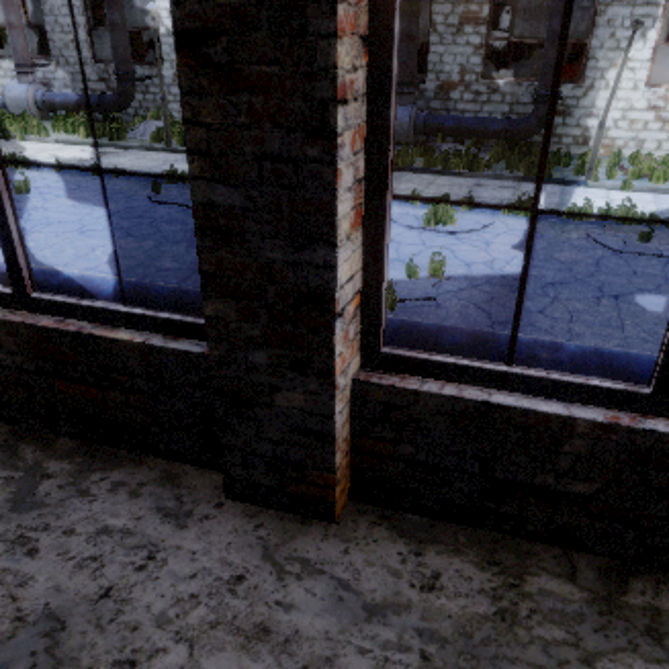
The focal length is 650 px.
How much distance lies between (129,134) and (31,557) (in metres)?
21.2

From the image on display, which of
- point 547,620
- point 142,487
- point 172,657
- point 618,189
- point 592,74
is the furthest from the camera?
point 592,74

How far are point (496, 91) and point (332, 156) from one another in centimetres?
1986

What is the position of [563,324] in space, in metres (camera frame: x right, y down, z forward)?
(2.96, -0.07, 8.54)

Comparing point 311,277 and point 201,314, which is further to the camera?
point 201,314

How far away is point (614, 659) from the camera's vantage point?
2.33 m

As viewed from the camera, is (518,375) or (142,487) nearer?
(518,375)

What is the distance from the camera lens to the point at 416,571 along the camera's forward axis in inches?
109

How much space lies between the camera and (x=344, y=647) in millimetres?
2385

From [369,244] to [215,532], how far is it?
4.91ft

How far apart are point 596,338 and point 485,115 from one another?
1442 cm

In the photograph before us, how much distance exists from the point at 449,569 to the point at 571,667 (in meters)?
0.66

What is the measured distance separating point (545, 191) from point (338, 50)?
47.4ft

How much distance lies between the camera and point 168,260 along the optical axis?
35.4 feet

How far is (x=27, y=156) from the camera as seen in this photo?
61.9 feet

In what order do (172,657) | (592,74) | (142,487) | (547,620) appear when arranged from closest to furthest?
(172,657) < (547,620) < (142,487) < (592,74)

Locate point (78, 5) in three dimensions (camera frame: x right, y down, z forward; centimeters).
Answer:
(-847, -1059, 2431)

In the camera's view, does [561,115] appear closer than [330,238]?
No

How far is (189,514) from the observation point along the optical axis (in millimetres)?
3141

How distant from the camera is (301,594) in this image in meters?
2.65

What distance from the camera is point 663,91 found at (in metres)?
19.2

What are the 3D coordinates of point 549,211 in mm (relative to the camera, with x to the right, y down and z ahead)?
(4311, -2328, 13660)

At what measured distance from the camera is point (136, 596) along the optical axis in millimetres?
2638
